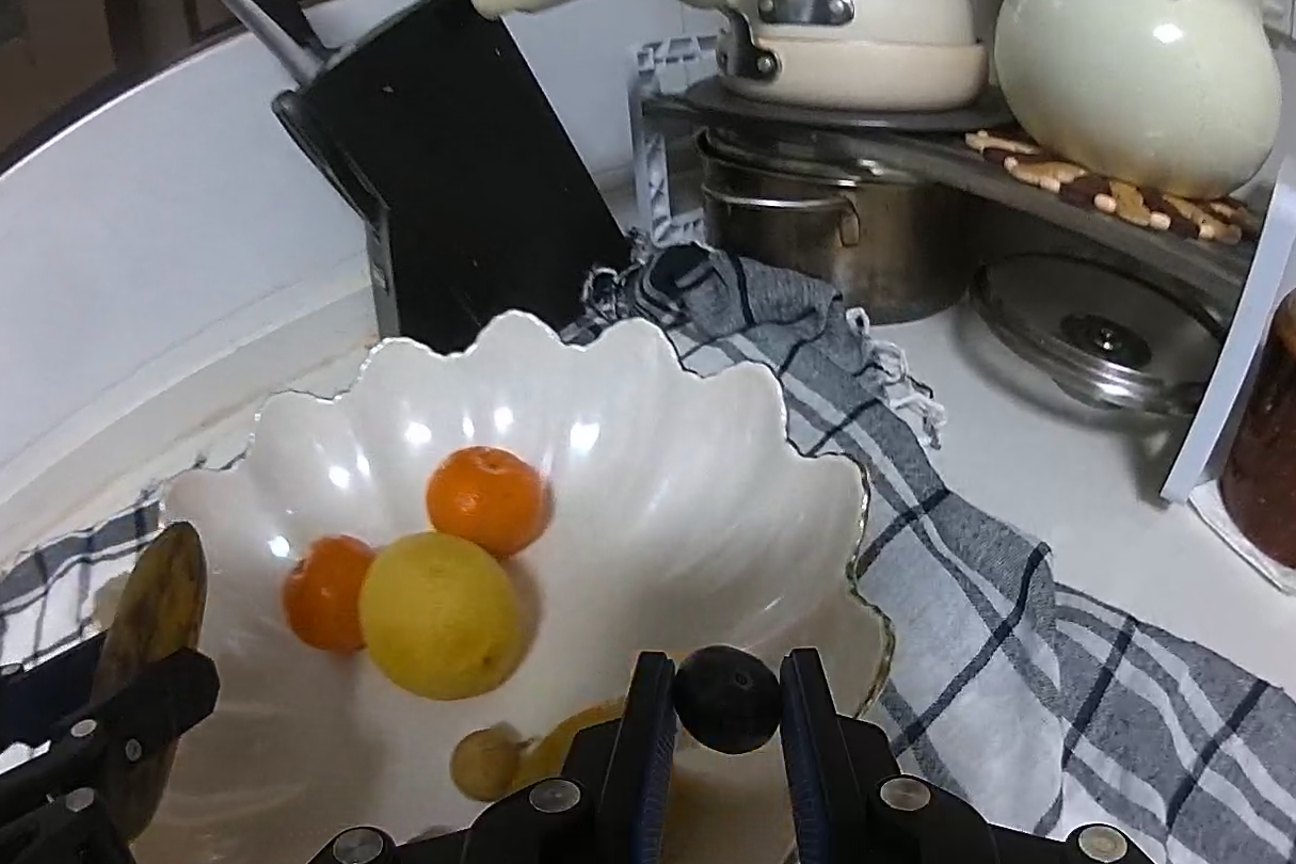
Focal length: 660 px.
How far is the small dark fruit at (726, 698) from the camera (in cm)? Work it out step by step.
True span ~ 1.9 cm
Opposite edges: (704, 744), (749, 654)
Span in pixels = sqrt((749 - 704)**2 + (744 - 654)**2) = 101 px
Distance = focal length * true span / span in pixels = 660 * 1.9 / 101 = 12.4 cm
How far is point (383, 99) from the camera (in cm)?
25.1
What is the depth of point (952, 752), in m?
0.199
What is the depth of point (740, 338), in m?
0.364
